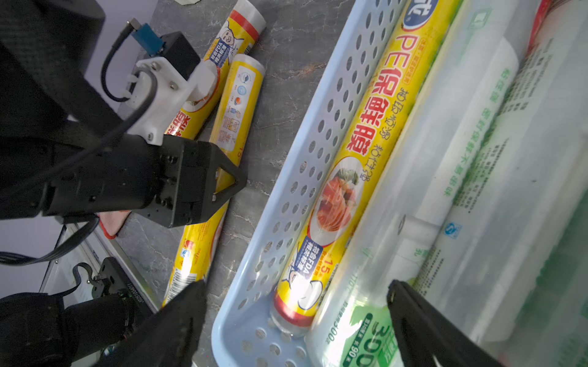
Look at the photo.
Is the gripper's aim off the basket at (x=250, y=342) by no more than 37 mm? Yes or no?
no
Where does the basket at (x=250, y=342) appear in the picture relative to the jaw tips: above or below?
below
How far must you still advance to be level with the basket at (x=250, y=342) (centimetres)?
2.1
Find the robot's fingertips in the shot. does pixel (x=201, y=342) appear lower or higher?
lower
